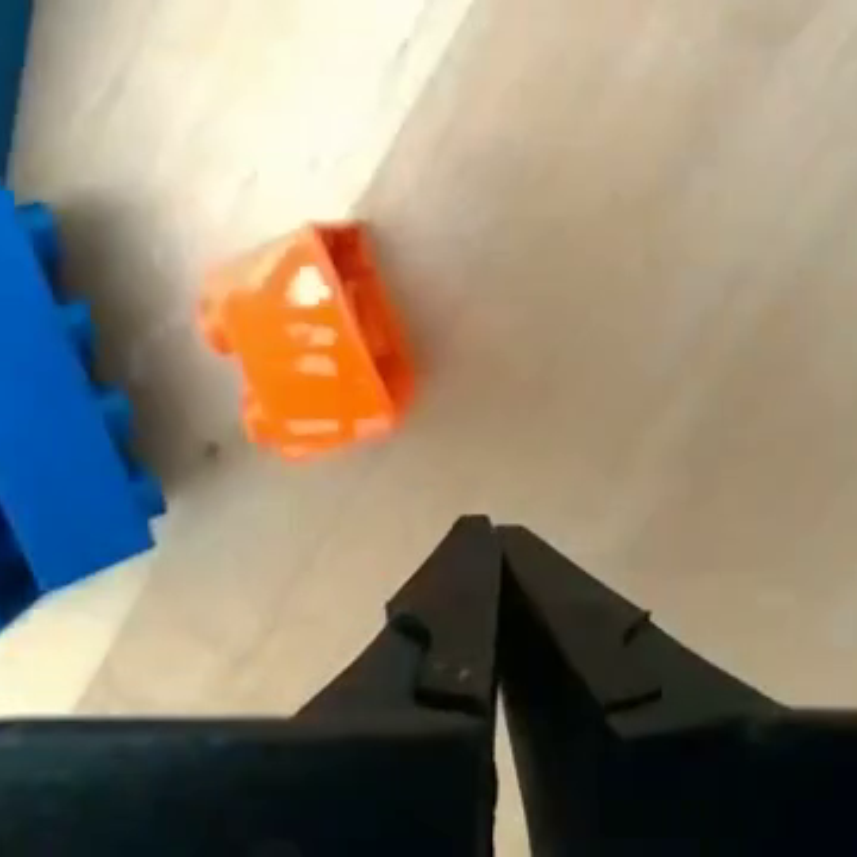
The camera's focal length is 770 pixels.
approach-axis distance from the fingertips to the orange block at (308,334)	2.4 cm.
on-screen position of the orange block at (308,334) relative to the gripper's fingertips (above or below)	Above.
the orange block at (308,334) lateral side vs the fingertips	Left.
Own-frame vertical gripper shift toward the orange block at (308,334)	Up.
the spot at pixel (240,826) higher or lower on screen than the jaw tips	Lower.
